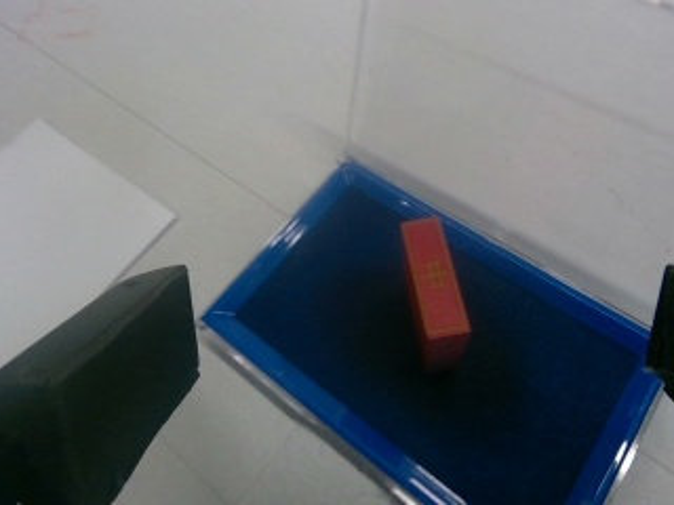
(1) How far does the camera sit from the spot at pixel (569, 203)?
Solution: 7.0 inches
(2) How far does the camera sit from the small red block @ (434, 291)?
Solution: 4.3 inches
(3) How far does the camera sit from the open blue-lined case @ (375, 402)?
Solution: 5.6 inches
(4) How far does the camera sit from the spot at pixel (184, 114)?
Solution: 9.2 inches
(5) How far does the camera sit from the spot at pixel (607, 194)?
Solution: 6.9 inches
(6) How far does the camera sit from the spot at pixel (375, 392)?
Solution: 5.6 inches
